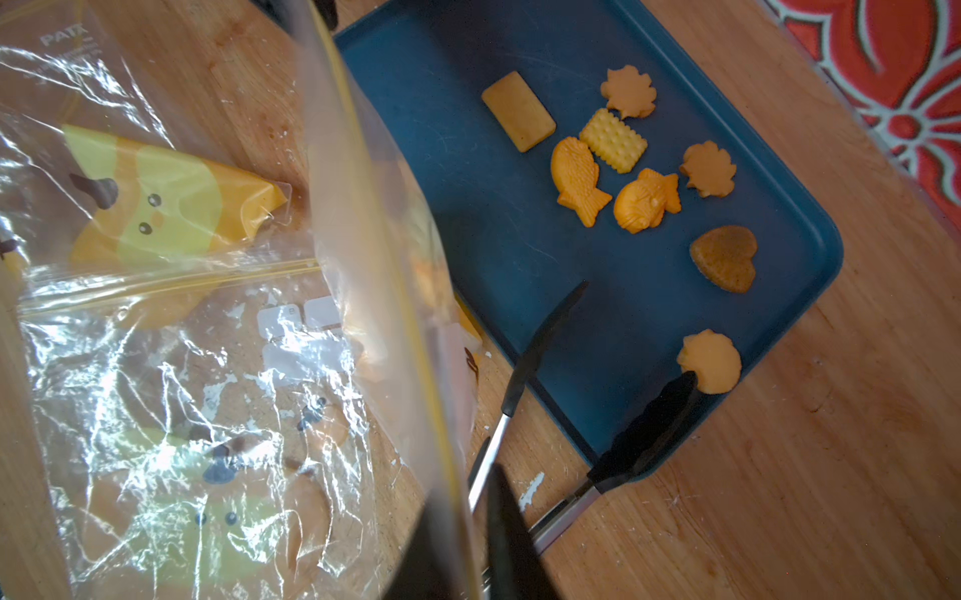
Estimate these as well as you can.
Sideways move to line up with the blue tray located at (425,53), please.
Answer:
Measured sideways from the fingers, the position of the blue tray located at (425,53) is 3.9 centimeters to the left.
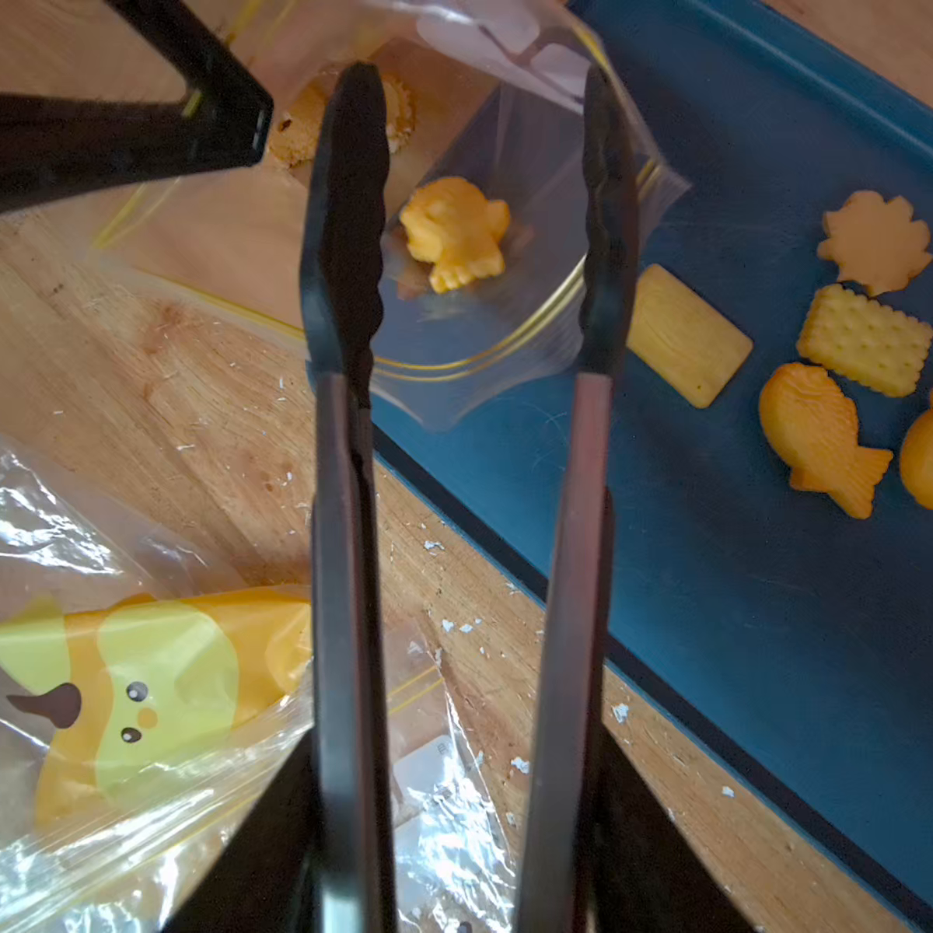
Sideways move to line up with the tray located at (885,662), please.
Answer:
Measured sideways from the fingers, the position of the tray located at (885,662) is 17.3 centimeters to the right.
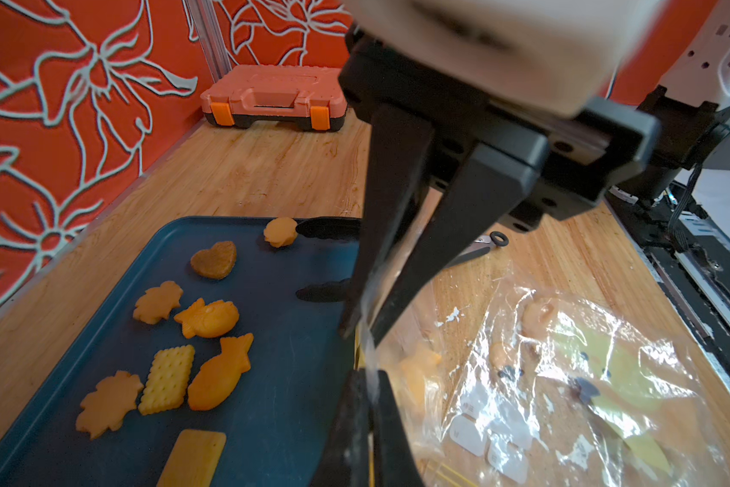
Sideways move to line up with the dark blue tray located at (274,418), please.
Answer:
Measured sideways from the fingers, the position of the dark blue tray located at (274,418) is 7.9 centimeters to the left.
